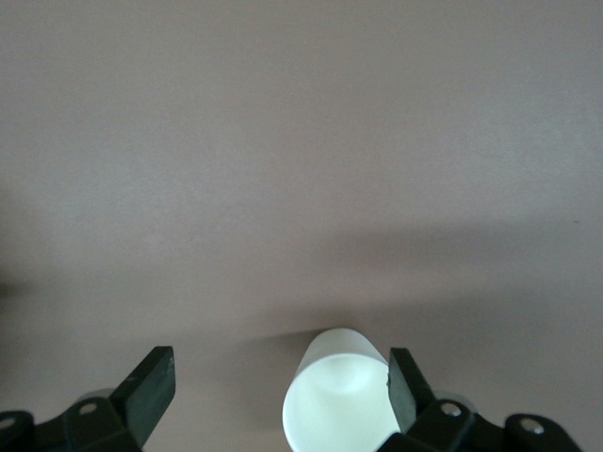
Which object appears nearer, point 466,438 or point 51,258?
point 466,438

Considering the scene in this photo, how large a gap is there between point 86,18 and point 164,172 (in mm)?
136

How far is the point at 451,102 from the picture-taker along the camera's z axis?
11.33 inches

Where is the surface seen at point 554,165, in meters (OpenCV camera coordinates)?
(0.200, -0.052, 0.290)

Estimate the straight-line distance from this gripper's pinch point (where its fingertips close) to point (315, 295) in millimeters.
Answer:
132

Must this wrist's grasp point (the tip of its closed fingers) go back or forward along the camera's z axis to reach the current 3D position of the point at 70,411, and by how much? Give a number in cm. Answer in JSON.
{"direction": "back", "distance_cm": 5.9}

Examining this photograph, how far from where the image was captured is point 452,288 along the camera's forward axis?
294 millimetres

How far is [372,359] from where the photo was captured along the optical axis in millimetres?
213

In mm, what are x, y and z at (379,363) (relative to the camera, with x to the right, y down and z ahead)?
(44, 78, 214)

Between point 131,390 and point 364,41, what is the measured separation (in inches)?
11.08

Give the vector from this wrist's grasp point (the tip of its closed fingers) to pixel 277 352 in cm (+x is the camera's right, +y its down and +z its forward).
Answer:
(-1.2, 3.8, 13.3)

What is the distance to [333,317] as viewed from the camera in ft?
0.970

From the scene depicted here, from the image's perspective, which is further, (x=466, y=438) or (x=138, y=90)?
(x=138, y=90)

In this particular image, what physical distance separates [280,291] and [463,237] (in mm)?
153

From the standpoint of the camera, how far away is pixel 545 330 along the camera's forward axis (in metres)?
0.295

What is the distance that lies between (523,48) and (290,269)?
254 millimetres

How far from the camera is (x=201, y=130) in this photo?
28.9cm

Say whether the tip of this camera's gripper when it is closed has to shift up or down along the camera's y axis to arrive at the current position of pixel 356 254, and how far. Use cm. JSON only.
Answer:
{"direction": "up", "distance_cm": 4.2}

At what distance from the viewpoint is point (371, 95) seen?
0.288 m

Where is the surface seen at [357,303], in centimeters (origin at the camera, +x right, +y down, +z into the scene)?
(4.3, 5.9, 29.5)

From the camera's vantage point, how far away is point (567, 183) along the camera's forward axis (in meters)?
0.290

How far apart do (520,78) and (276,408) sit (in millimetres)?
330

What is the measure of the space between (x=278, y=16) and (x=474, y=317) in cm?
28.7

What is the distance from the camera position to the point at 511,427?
3.77 inches
